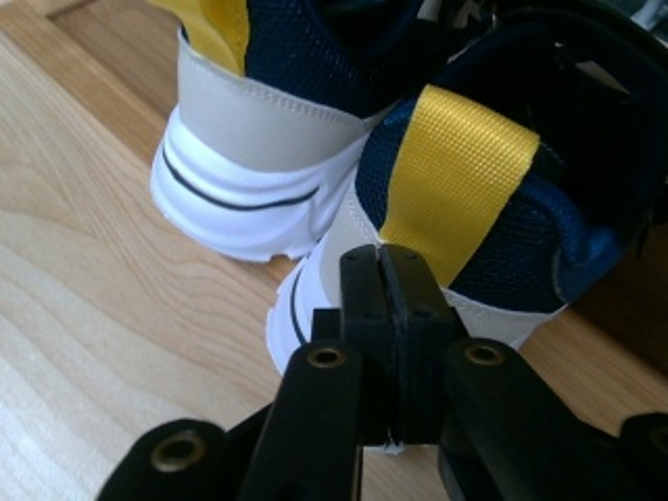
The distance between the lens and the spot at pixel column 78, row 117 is 23.0 cm.
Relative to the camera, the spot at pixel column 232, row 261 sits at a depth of 19.7 cm.
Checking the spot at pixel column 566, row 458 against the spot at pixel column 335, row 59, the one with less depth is the spot at pixel column 566, row 458.
